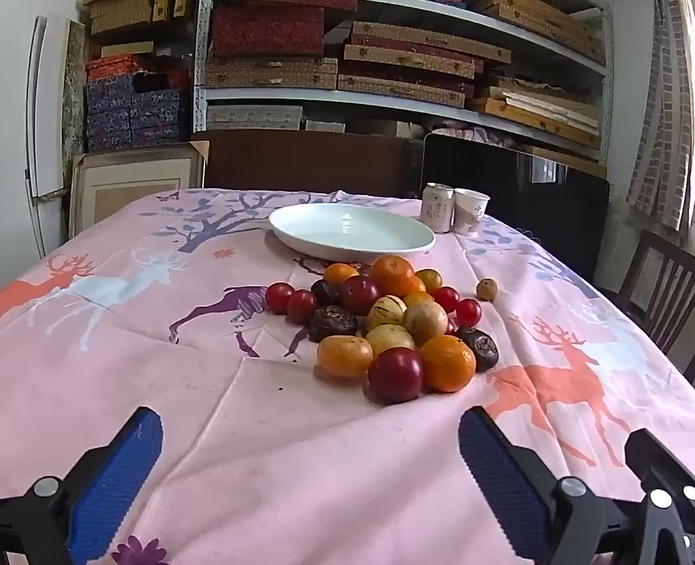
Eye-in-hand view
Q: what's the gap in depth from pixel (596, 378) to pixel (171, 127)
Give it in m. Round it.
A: Approx. 1.0 m
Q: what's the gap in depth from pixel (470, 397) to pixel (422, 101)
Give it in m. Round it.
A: Approx. 1.1 m
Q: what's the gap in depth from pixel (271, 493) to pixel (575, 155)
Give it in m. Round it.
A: Approx. 1.3 m
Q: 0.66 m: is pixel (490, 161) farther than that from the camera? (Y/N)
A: Y
